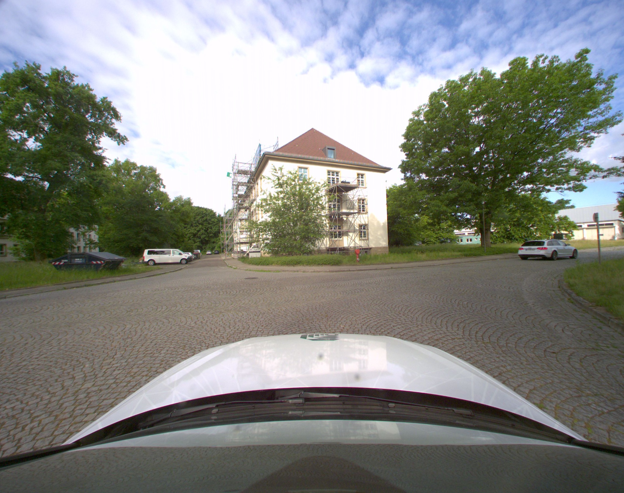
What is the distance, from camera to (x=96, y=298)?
7.64 m

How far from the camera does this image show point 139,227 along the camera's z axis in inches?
1737

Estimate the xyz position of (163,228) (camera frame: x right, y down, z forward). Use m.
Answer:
(-27.24, -2.95, 41.52)

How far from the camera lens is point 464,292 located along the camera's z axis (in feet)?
22.6

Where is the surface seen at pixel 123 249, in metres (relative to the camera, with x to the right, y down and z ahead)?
(-35.43, 0.82, 42.90)

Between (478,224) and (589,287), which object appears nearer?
(589,287)

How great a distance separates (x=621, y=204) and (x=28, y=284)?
32.1 metres

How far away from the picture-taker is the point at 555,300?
596 cm

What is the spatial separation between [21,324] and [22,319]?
573 mm

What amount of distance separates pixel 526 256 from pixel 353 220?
18.3 meters

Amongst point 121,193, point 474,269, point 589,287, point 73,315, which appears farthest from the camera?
point 121,193

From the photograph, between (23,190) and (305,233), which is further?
(23,190)

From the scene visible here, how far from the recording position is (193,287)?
30.1 ft

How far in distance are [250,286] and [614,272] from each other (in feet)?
41.3

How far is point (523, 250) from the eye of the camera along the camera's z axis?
1613cm

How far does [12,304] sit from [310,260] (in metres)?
13.8

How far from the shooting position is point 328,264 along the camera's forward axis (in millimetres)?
17214

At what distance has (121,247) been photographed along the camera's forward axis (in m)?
44.6

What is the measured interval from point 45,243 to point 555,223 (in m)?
71.7

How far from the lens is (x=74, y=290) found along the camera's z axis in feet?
33.4

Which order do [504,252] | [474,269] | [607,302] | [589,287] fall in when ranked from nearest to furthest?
1. [607,302]
2. [589,287]
3. [474,269]
4. [504,252]

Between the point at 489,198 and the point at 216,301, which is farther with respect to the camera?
the point at 489,198

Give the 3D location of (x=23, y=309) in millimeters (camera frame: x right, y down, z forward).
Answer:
(-8083, 1744, 6450)
